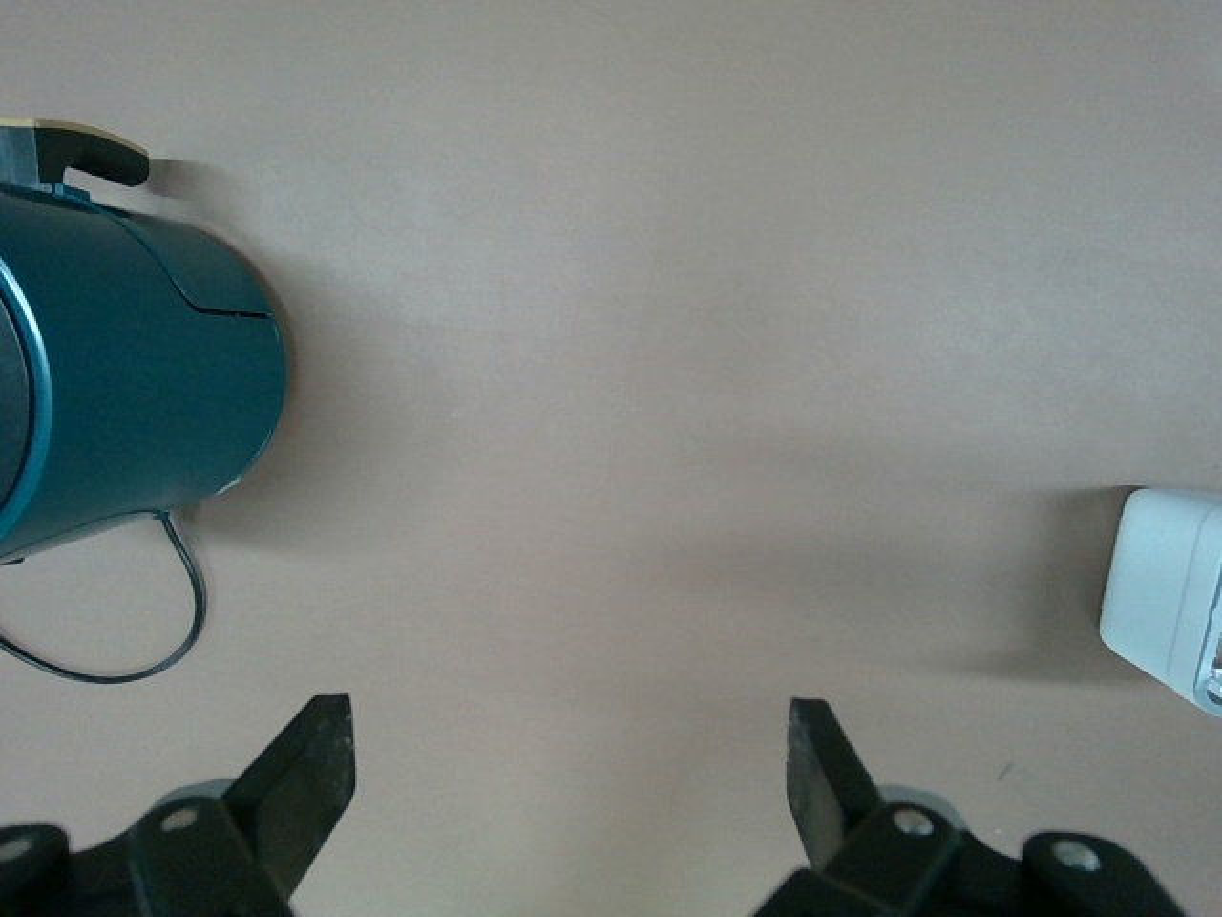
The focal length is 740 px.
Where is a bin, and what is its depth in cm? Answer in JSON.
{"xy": [1165, 602], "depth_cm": 54.7}
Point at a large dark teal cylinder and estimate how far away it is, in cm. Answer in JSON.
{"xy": [125, 373], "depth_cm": 40.9}
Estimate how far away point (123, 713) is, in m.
0.651
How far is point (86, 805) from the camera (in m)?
0.664
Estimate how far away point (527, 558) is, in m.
0.626
